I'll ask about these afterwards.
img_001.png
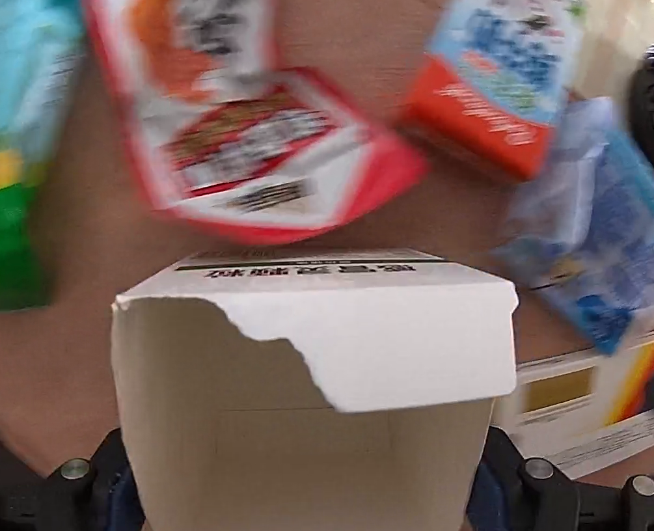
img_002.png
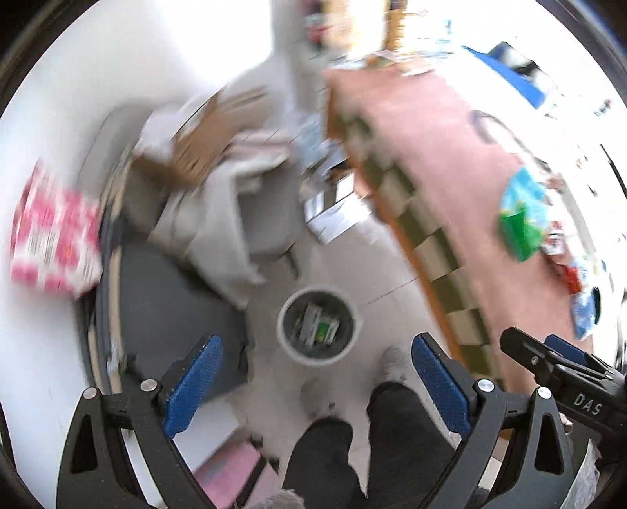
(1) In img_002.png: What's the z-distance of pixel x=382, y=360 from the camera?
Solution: 88.6 cm.
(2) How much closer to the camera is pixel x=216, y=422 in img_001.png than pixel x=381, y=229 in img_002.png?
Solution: 93.3 cm.
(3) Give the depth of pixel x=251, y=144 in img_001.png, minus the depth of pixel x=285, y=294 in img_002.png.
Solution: -86.5 cm.
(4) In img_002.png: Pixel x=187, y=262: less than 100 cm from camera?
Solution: Yes.
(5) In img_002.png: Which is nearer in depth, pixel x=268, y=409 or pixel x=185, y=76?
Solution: Pixel x=185, y=76.
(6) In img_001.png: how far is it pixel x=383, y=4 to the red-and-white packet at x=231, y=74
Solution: 6.3 cm.
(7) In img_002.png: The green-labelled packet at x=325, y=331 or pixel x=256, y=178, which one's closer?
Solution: Pixel x=256, y=178.
